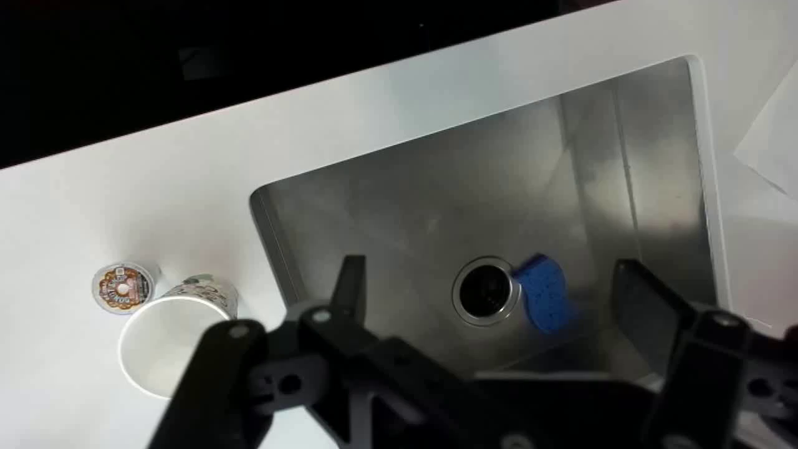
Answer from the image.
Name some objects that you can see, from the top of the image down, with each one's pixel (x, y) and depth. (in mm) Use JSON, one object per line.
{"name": "metal sink", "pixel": [586, 179], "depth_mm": 524}
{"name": "blue sponge", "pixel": [542, 280], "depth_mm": 535}

